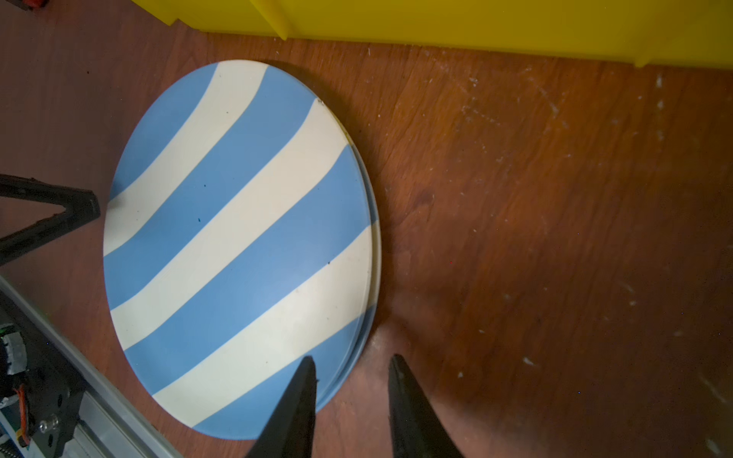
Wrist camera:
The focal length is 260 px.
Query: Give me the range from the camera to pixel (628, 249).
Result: Its depth is about 9.7 centimeters.
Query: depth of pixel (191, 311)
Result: Around 16.5 centimeters.
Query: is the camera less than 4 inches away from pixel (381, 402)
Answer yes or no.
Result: No
